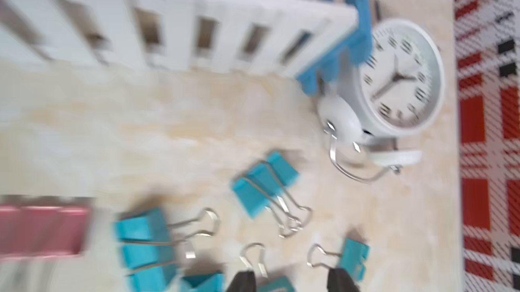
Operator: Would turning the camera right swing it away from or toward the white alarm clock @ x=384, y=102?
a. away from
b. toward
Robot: b
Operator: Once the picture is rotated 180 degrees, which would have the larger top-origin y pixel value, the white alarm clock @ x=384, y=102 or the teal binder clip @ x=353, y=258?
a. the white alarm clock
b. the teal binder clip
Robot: a
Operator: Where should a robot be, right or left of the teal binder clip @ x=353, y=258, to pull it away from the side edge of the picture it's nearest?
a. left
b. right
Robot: a
